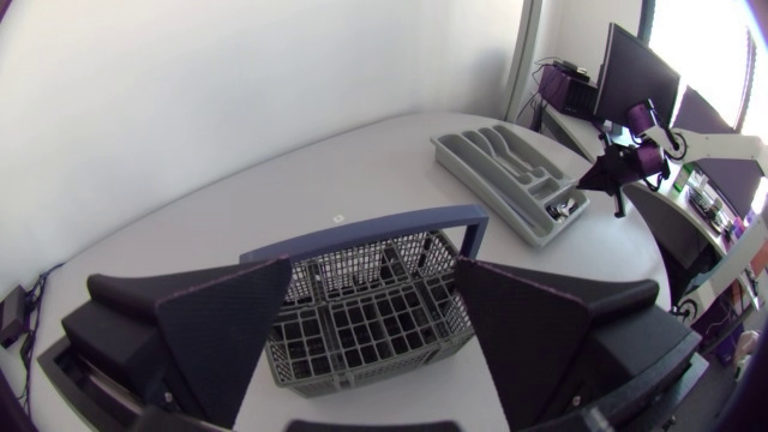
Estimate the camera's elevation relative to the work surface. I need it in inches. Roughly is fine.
14in
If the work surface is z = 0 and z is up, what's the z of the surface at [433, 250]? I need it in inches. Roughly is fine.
5in
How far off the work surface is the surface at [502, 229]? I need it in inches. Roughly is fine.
0in
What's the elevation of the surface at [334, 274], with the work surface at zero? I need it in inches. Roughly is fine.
5in
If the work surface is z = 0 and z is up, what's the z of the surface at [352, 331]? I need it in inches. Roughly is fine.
5in
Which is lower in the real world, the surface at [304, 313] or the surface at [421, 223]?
the surface at [304, 313]
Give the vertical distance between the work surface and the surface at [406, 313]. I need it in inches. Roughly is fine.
5in
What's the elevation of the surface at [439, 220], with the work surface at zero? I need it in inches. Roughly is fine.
9in
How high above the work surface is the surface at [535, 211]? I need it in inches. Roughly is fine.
1in
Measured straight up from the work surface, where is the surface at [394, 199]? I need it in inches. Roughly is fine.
0in
